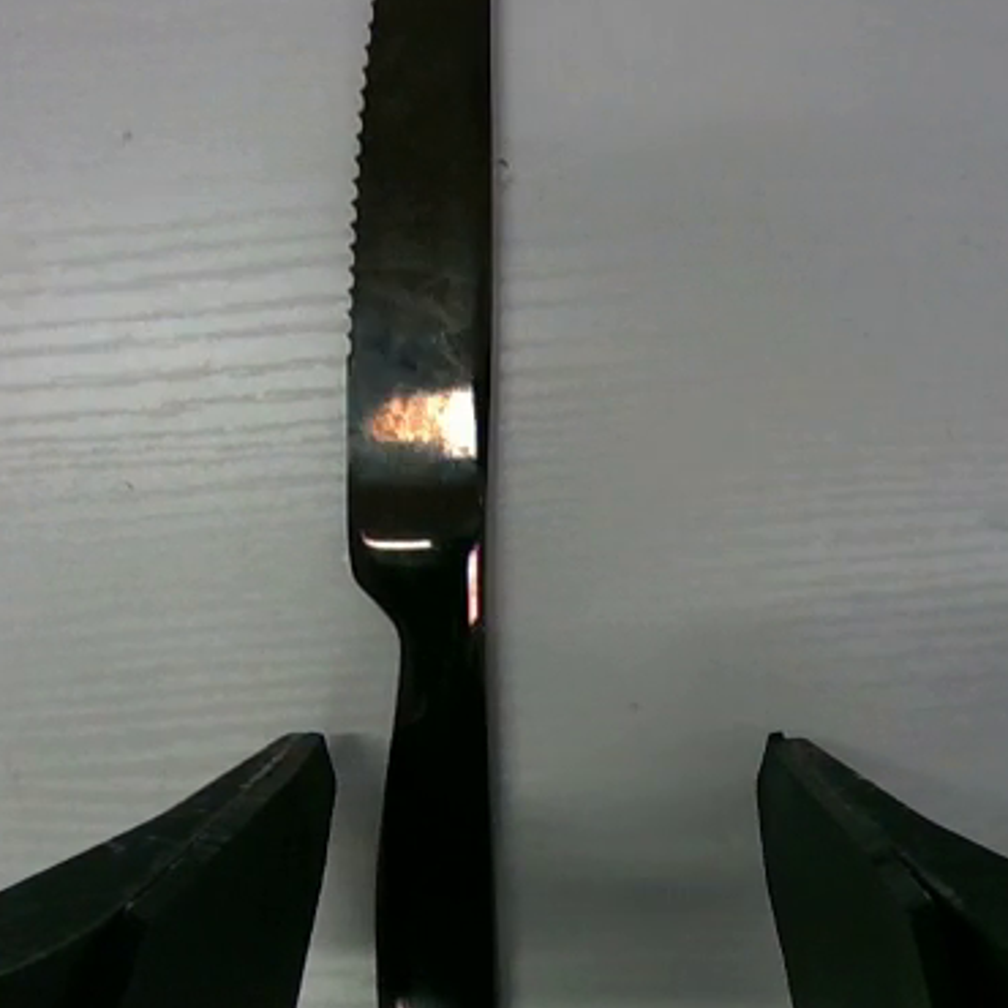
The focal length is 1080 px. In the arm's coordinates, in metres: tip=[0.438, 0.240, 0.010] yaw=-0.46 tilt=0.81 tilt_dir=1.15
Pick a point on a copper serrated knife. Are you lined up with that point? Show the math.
Copper serrated knife: at (423, 200)
Going straight down, the gripper lands at: (539, 759)
Offset right in the picture ≈ -0.014 m
Offset up in the picture ≈ 0.077 m
Picture right, in the arm's axes = (cos(yaw), sin(yaw)) = (cos(-0.46), sin(-0.46)) = (0.896, -0.444)
Picture up, in the arm's axes = (-sin(yaw), cos(yaw)) = (0.444, 0.896)
Move = offset right * picture right + offset up * picture up = -0.014 * (0.896, -0.444) + 0.077 * (0.444, 0.896) = (0.022, 0.075) m
New position = tip + move = (0.438, 0.240) + (0.022, 0.075) = (0.460, 0.315) m
Distance to move = sqrt(0.022^2 + 0.075^2) = 0.078 m
Lined up (within 0.02 m)? 0.078 >= 0.02, so no
